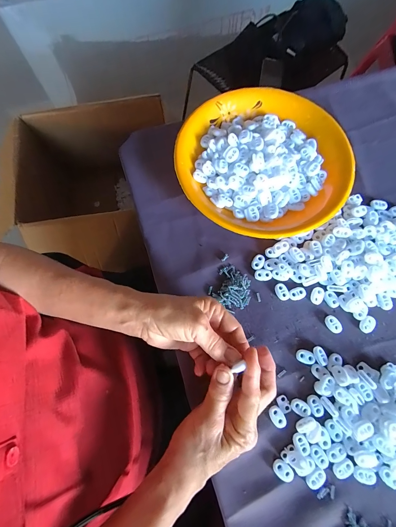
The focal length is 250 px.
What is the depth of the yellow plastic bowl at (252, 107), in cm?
36.4
